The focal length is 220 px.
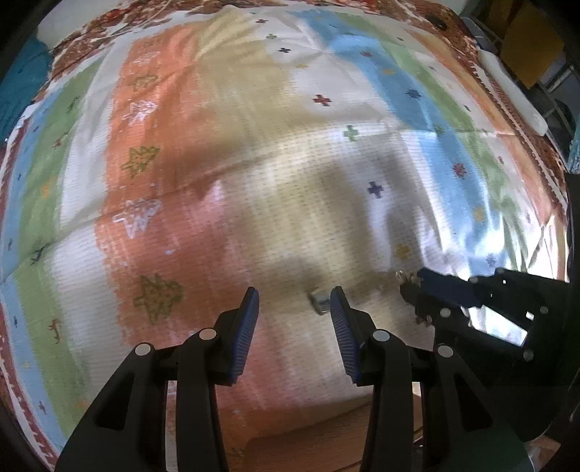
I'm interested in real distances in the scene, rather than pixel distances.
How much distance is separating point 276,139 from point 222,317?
14.3 centimetres

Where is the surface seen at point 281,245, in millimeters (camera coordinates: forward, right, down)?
(159, -9, 5)

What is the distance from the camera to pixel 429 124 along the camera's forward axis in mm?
212

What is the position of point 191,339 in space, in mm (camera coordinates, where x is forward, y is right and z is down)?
(73, -39, 38)

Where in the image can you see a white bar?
(508, 90)

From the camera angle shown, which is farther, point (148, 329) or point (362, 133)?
point (362, 133)

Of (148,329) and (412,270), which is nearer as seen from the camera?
(148,329)

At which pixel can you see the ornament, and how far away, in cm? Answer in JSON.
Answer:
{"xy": [398, 275], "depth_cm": 16.1}

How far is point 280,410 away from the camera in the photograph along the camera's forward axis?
0.420 ft

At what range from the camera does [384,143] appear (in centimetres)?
18.6

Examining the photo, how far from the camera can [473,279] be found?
11.8 centimetres

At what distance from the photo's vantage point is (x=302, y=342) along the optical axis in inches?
5.68

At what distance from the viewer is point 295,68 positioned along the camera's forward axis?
206 mm

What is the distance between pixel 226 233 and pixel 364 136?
0.489 ft

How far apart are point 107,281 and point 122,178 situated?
9.3 centimetres

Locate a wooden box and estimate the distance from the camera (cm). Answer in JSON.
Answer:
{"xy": [326, 428], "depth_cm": 12.6}

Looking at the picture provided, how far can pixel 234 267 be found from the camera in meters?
0.152

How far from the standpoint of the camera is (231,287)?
148 millimetres

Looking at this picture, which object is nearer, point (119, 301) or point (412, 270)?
point (119, 301)

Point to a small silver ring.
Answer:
(319, 301)

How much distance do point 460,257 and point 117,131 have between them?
0.379 metres
